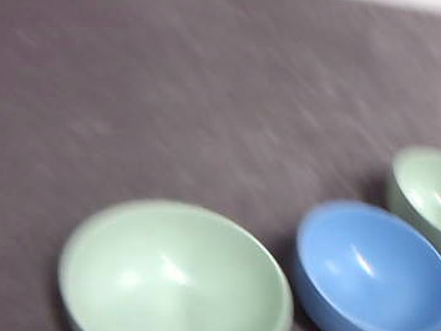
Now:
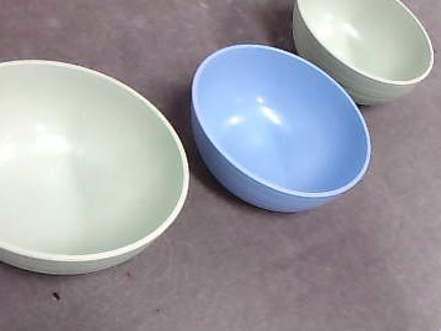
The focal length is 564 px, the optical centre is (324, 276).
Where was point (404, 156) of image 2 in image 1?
out of view
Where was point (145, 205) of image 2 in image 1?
out of view
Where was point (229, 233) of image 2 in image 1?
out of view
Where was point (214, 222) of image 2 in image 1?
out of view
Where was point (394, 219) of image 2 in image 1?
out of view
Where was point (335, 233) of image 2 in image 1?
out of view
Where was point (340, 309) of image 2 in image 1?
out of view
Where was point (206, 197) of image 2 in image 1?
out of view
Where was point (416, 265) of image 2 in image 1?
out of view
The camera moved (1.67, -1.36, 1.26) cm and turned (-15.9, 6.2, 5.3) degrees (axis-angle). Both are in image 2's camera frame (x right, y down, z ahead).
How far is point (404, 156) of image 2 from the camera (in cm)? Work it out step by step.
Same point in image 1: out of view, so can't triangulate
Estimated depth ≈ 53.5 cm
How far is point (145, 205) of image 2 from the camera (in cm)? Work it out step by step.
Same point in image 1: out of view, so can't triangulate
Estimated depth ≈ 35.7 cm
